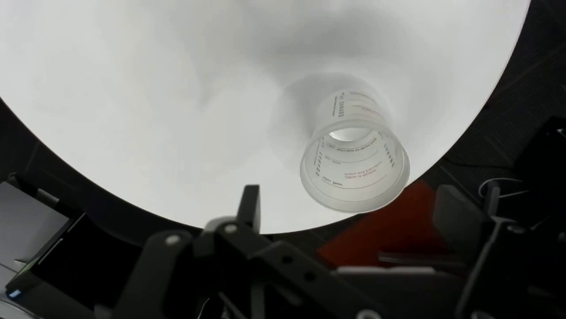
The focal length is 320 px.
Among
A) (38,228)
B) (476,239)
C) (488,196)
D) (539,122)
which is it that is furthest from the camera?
(38,228)

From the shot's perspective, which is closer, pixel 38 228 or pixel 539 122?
pixel 539 122

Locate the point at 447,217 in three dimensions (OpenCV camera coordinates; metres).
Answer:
(0.073, 0.026, 0.147)

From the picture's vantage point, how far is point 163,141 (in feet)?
1.395

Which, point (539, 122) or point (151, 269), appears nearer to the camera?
point (151, 269)

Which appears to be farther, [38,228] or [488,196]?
[38,228]

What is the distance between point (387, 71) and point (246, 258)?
300mm

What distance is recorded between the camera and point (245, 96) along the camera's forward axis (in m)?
0.377

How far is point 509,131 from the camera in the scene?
3.741 feet

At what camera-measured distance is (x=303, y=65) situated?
350 millimetres

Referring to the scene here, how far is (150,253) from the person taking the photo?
100mm

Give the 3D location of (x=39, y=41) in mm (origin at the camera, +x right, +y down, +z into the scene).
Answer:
(-283, -137, 373)

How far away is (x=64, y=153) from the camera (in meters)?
0.454

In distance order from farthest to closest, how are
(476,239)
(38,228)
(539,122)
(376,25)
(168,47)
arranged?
(38,228) > (539,122) > (168,47) > (376,25) > (476,239)

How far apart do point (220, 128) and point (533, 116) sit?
1157 millimetres

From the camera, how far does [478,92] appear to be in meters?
0.343

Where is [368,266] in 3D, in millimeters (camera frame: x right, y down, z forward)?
(425, 542, 1667)

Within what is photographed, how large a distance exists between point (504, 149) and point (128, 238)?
1296 mm

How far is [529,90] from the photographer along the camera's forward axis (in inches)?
41.45

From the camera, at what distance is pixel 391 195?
29.6 centimetres

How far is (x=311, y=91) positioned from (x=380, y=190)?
0.440ft

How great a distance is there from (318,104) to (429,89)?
119mm

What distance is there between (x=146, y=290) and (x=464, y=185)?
1.421 meters
